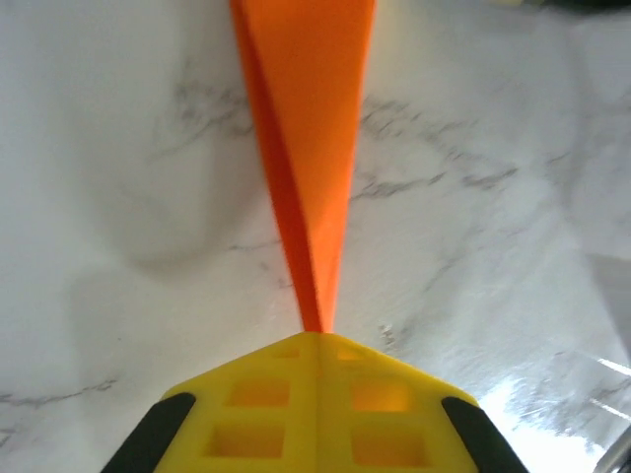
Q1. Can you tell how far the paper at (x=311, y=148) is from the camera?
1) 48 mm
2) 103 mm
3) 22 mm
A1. 2

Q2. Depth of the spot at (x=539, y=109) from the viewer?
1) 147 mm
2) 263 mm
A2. 1

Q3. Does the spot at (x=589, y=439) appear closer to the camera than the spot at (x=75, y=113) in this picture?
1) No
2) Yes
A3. 1

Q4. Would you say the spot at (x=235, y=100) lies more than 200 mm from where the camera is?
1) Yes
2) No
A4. 2

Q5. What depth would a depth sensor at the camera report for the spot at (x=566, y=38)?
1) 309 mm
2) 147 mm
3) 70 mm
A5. 2

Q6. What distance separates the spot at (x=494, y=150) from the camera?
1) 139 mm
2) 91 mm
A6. 1

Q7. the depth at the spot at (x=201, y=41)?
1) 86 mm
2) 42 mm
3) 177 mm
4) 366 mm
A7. 1

